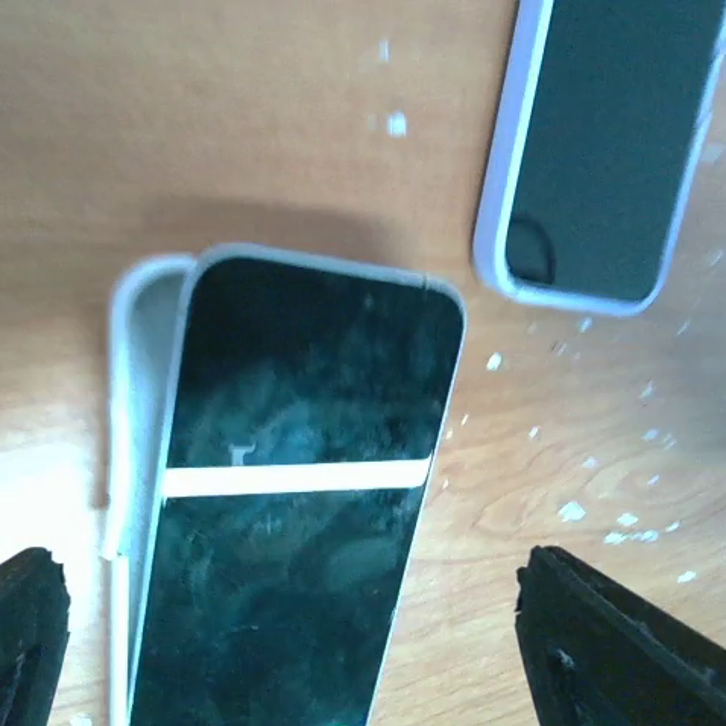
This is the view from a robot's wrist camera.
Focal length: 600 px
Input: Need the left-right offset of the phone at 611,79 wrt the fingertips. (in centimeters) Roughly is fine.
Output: 9 cm to the right
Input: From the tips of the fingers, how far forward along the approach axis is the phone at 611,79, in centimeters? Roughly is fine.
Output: roughly 12 cm
